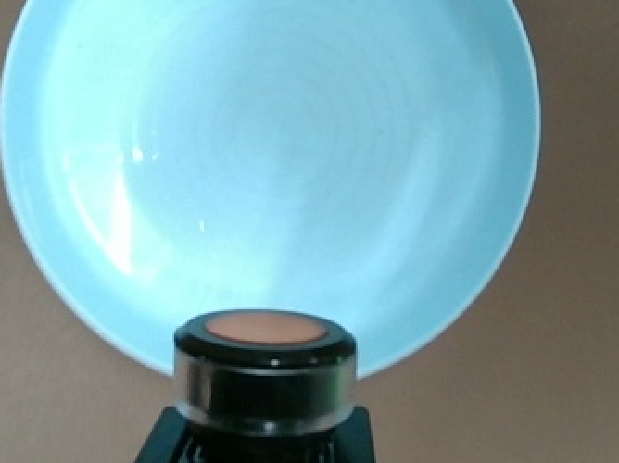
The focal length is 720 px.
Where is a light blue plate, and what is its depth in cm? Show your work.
Pixel: (269, 95)
Edges: (0, 109), (538, 114)
Size in pixels = √((538 − 0)² + (114 − 109)²) = 538 px
Real size ≈ 18.5 cm
Depth = focal length × real size / size in pixels = 720 × 18.5 / 538 = 24.8 cm
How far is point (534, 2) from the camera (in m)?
0.27
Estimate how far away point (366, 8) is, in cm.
25.5
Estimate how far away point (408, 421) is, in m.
0.29
